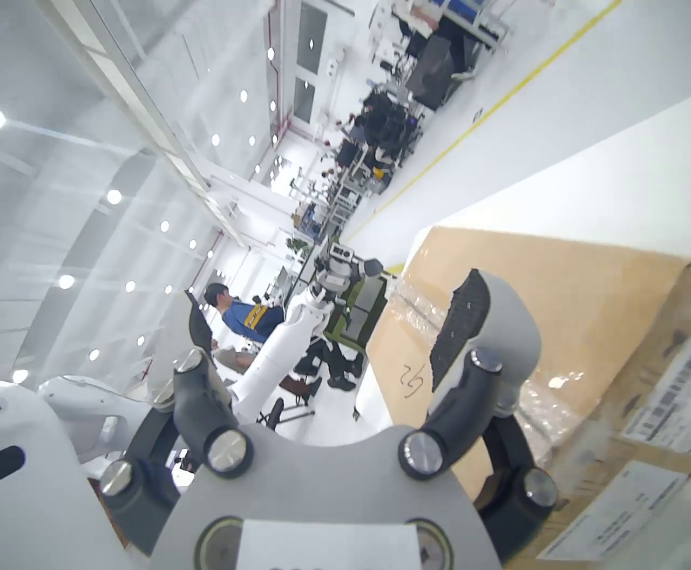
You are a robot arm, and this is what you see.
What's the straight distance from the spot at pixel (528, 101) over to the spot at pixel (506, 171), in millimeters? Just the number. 587
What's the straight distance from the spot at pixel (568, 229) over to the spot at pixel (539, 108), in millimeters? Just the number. 1852
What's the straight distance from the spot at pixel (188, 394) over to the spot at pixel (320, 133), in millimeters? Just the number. 7026
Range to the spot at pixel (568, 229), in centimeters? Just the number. 35.8
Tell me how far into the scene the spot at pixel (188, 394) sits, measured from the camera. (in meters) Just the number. 0.071
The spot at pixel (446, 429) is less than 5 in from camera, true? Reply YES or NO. YES
